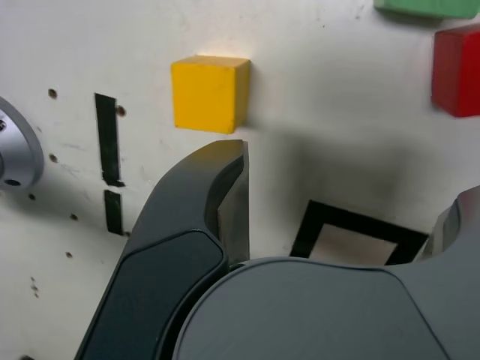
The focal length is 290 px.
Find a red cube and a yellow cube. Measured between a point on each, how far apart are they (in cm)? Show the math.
Red cube: pixel (455, 82), depth: about 15.0 cm
Yellow cube: pixel (211, 85), depth: about 16.8 cm
Offset in the image plane: about 12.8 cm
Depth offset = 16.8 - 15.0 = 1.8 cm
Straight-line distance = sqrt(offset in the image plane^2 + depth offset^2) = sqrt(12.8^2 + 1.8^2) = 12.9 cm
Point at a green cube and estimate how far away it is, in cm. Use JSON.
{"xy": [455, 11], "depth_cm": 13.8}
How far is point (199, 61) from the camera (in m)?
0.175
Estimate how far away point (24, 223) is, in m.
0.342
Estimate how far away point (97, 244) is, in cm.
33.2
